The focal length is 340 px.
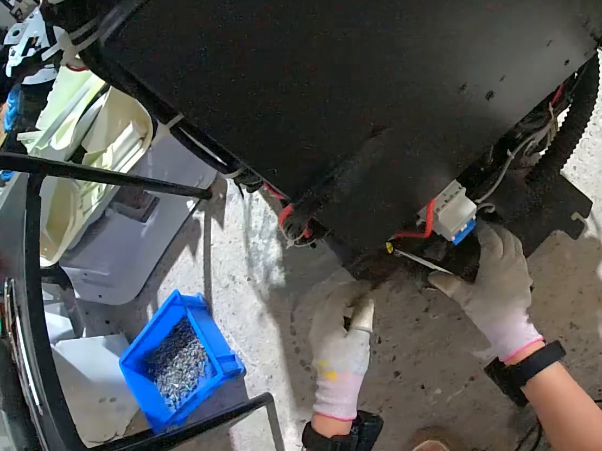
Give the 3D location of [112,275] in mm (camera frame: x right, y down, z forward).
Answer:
(-528, 116, 803)

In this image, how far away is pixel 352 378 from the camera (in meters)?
0.309

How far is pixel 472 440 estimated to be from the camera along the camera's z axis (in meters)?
0.438

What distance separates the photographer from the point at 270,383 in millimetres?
608

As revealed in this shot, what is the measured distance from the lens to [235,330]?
0.661m

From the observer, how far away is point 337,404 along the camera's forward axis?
303mm

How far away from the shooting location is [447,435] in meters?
0.463

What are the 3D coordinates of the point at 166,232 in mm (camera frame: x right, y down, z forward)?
(-339, 11, 790)

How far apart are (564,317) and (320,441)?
0.465 m

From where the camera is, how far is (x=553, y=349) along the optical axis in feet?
0.843

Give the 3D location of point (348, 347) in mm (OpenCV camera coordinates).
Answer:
(43, 120, 315)

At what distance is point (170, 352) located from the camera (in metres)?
0.705

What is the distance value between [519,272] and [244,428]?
0.607 metres

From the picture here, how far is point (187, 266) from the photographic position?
0.746m
